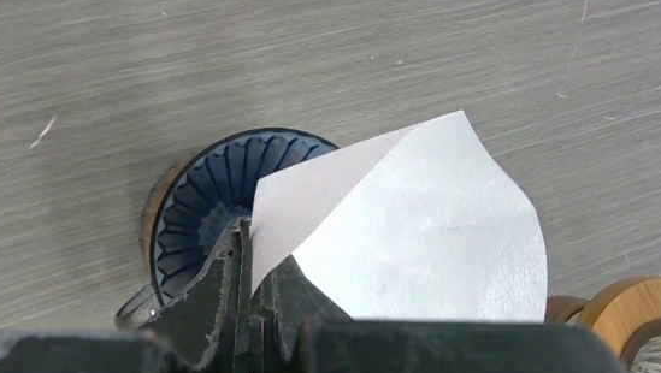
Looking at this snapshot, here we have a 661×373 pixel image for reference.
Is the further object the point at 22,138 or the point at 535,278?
the point at 22,138

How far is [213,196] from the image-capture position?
0.653 ft

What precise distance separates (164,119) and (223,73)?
0.171ft

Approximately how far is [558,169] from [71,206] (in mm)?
370

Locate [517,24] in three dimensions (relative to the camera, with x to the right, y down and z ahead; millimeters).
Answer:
(147, -130, 435)

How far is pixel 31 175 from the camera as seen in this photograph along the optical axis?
0.309 meters

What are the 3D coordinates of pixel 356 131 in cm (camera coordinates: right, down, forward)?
(1.8, -4.0, 38.6)

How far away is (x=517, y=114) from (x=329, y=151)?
270 mm

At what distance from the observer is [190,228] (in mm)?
196

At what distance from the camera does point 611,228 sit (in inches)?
17.98

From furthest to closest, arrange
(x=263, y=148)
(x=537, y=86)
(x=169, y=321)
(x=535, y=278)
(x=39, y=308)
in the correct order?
(x=537, y=86) → (x=39, y=308) → (x=263, y=148) → (x=535, y=278) → (x=169, y=321)

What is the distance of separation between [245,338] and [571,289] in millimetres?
419

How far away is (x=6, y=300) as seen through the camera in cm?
30.2

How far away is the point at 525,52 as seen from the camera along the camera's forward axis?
43.6 cm

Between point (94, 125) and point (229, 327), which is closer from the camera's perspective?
point (229, 327)

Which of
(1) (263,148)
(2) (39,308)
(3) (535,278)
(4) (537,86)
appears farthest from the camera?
(4) (537,86)

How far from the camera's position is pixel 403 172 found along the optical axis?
0.442 ft

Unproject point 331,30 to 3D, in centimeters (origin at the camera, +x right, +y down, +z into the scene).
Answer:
(0.0, -11.4, 38.2)

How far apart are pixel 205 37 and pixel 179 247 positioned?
0.204 meters

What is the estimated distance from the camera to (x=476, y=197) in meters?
0.140

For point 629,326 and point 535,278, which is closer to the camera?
point 535,278

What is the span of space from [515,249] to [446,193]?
0.024 m

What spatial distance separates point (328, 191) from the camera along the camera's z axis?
137mm
